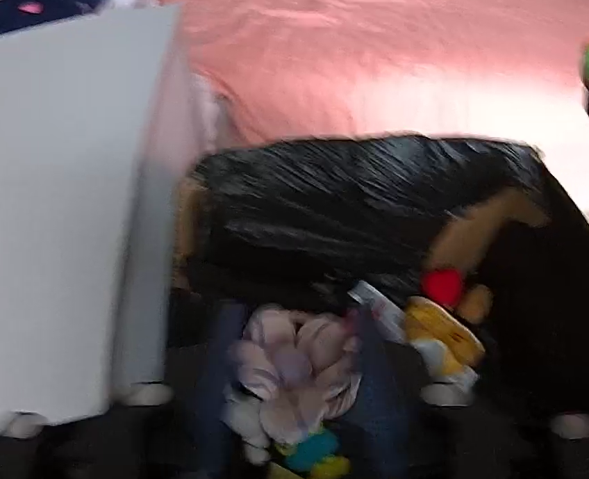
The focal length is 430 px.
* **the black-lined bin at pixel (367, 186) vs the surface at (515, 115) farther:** the surface at (515, 115)
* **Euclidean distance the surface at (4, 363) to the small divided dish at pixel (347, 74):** small divided dish not found
